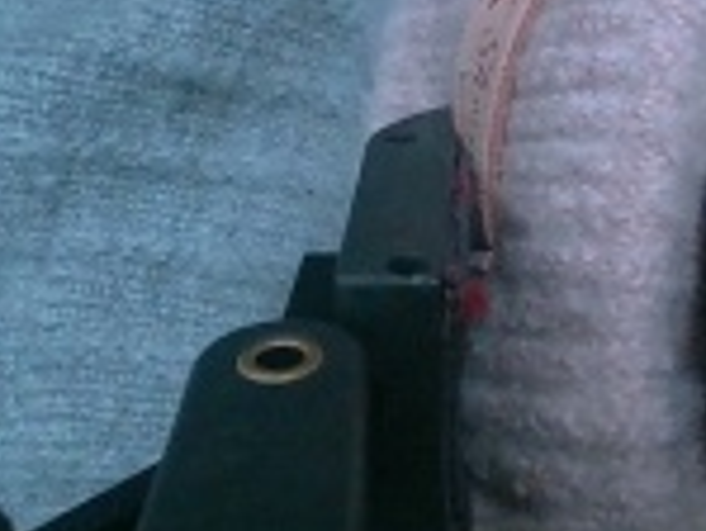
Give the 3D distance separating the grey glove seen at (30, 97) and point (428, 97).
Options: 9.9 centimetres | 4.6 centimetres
4.6 centimetres
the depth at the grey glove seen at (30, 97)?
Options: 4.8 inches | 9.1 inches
4.8 inches
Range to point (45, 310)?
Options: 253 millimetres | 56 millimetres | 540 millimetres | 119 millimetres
119 millimetres
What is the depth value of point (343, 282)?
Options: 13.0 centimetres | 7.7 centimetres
7.7 centimetres
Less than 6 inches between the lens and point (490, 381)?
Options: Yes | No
Yes
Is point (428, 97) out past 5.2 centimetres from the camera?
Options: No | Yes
Yes
